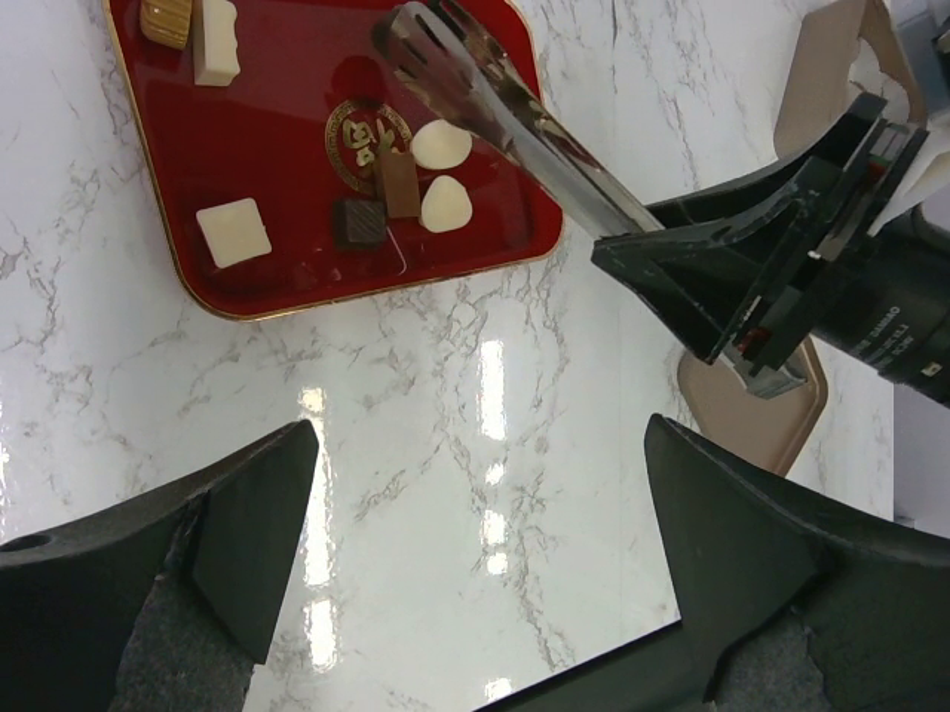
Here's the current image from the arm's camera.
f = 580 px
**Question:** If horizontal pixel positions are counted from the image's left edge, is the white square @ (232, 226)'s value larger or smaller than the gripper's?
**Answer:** smaller

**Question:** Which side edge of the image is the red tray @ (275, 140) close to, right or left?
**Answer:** left

